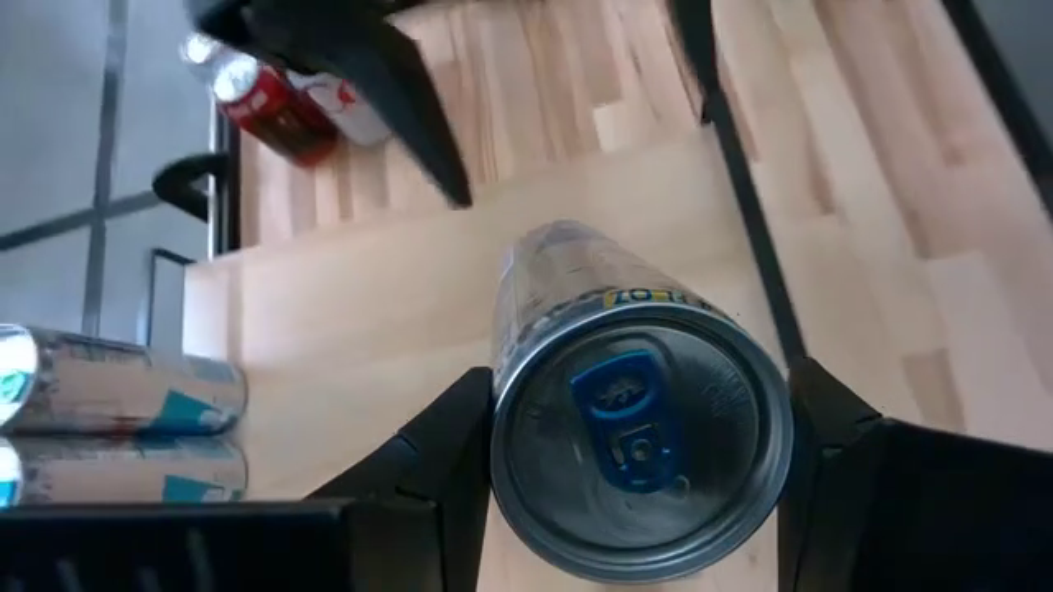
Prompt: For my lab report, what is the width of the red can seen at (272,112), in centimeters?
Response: 5.9 centimeters

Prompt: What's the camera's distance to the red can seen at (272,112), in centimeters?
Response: 50.5 centimeters

